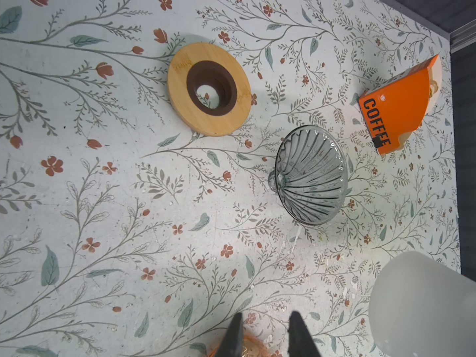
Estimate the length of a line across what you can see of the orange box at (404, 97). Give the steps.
Real span ~ 8.6 cm
Opposite edges: (394, 76), (419, 126)
Span in pixels = sqrt((419 - 394)**2 + (126 - 76)**2) = 56 px
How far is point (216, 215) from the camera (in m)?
0.289
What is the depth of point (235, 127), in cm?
27.7
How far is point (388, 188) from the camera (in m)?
0.461
